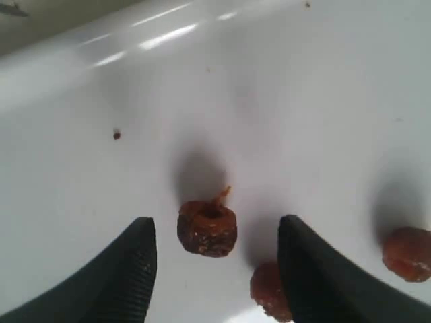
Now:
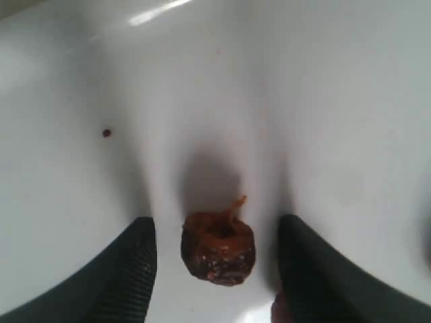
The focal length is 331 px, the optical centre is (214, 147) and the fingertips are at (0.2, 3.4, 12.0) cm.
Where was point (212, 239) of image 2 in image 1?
[203, 219]
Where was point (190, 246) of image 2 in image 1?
[185, 226]
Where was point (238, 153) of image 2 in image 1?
[225, 151]
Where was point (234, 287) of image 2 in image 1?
[220, 258]
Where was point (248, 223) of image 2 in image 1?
[231, 209]
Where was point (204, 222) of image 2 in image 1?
[196, 207]
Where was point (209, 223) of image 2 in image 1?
[200, 207]
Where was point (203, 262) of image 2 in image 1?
[195, 238]
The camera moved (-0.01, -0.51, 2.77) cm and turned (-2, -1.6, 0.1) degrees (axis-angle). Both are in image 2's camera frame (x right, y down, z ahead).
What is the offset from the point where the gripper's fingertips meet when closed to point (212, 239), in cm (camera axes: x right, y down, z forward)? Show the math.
Same point in image 1: (203, 219)
Lens distortion: small
Corrected for the turn = (203, 219) rotated by (2, 1.6, -0.1) degrees = (212, 207)
Disparity in y = 207 - 239 = -32 px
Pixels from centre = 207 - 147 = 60 px
Depth = (focal length * move down - pixels from centre * move ahead) / disparity = (331 * (-0.51) - 60 * 2.77) / (-32) = (-168.81 - 166.2) / (-32) = -335.01 / (-32) = 10.5 cm
Right of the camera = (x - centre x) * depth / focal length = (212 - 214) * 10.5 / 331 = -0.1 cm
Down from the camera = (y - centre y) * depth / focal length = (239 - 147) * 10.5 / 331 = 2.9 cm
From the fingertips = (right, down, depth) - fingertips = (-0.1, 2.9, 10.5) - (0.2, 3.4, 12.0) = (-0.3, -0.5, -1.5) cm
Is that point where the fingertips would close? yes
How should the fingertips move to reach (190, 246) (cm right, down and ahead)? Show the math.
Same point in image 1: (185, 226)
Lens distortion: small
Corrected for the turn = (185, 226) rotated by (2, 1.6, -0.1) degrees = (195, 214)
Disparity in y = 214 - 246 = -32 px
Pixels from centre = 214 - 147 = 67 px
Depth = (focal length * move down - pixels from centre * move ahead) / disparity = (331 * (-0.51) - 67 * 2.77) / (-32) = (-168.81 - 185.59) / (-32) = -354.4 / (-32) = 11.1 cm
Right of the camera = (x - centre x) * depth / focal length = (190 - 214) * 11.1 / 331 = -0.8 cm
Down from the camera = (y - centre y) * depth / focal length = (246 - 147) * 11.1 / 331 = 3.3 cm
From the fingertips = (right, down, depth) - fingertips = (-0.8, 3.3, 11.1) - (0.2, 3.4, 12.0) = (-1.0, -0.1, -0.9) cm
Is that point where the fingertips would close? yes
